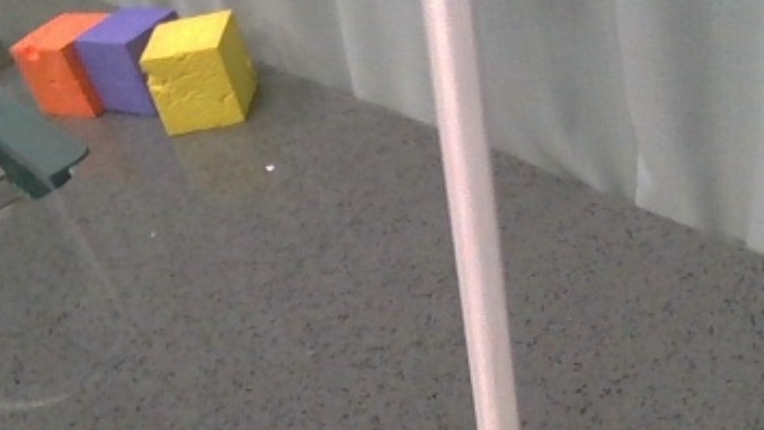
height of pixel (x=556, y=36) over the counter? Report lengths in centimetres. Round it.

8 cm

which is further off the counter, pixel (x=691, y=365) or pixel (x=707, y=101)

pixel (x=707, y=101)

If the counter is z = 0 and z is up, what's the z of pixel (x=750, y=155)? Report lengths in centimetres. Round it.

4 cm

